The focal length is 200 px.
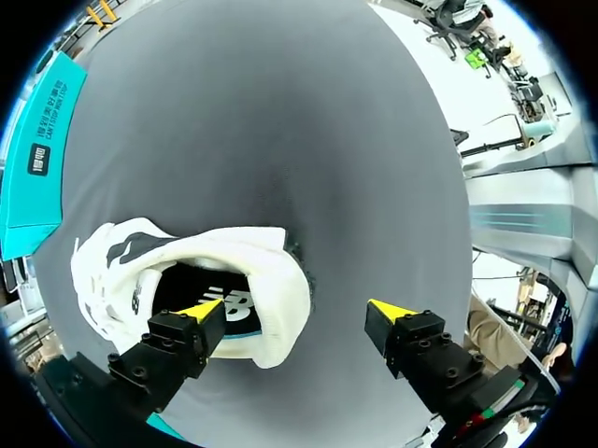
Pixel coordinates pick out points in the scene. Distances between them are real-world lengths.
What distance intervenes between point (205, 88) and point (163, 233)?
0.17 meters

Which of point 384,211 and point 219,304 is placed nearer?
point 219,304

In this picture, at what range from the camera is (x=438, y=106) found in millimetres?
208

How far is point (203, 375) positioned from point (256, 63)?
40.8 cm

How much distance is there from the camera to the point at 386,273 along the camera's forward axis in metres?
0.21

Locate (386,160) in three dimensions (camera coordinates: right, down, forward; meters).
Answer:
(0.102, -0.079, 0.200)

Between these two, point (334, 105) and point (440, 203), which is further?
point (440, 203)

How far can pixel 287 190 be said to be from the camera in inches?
7.44

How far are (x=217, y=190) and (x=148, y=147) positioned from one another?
0.11 metres

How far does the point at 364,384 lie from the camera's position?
21.7 centimetres

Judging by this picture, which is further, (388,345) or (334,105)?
(334,105)

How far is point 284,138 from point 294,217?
8.1cm

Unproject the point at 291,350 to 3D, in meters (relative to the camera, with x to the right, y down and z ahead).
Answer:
(-0.006, 0.142, 0.199)

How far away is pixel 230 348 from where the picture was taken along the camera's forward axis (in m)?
0.11

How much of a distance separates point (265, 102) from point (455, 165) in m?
0.28

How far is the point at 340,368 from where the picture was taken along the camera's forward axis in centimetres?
20.9

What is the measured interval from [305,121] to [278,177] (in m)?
0.07

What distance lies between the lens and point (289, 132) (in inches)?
7.31

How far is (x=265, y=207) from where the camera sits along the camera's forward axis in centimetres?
18.7

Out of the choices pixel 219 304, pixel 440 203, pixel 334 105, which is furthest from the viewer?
pixel 440 203

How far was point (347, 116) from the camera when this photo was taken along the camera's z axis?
0.629 ft

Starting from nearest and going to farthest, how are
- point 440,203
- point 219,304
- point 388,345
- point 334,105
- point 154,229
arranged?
1. point 388,345
2. point 219,304
3. point 154,229
4. point 334,105
5. point 440,203

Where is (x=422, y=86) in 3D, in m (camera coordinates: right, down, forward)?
(0.200, -0.227, 0.203)
